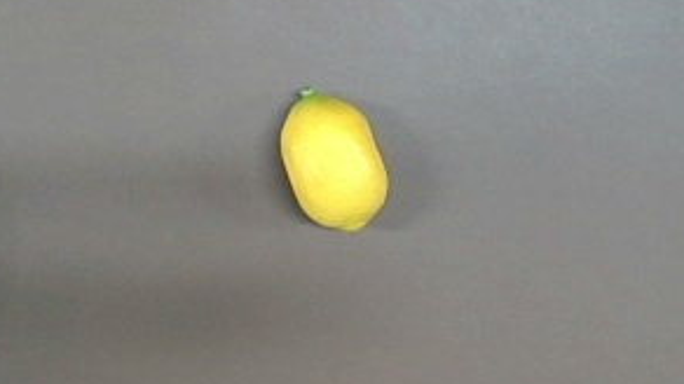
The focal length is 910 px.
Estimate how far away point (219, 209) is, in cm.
60.0
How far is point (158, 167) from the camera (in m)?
0.598
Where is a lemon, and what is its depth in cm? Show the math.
Pixel: (333, 162)
Opposite edges: (305, 89), (357, 227)
Span in pixels = √((357 - 305)² + (227 - 89)²) = 147 px
True span ≈ 9.2 cm
Distance = focal length · true span / span in pixels = 910 · 9.2 / 147 = 57.0 cm
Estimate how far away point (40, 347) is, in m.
0.610
